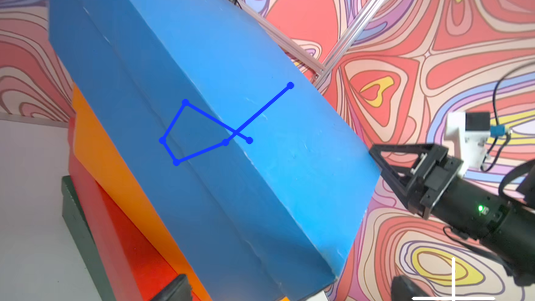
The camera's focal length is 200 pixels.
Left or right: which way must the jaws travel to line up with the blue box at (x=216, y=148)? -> Confirmed: left.
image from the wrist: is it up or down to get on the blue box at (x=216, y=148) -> Move the hand up.
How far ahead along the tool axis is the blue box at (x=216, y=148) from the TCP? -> Looks like 4.5 cm.
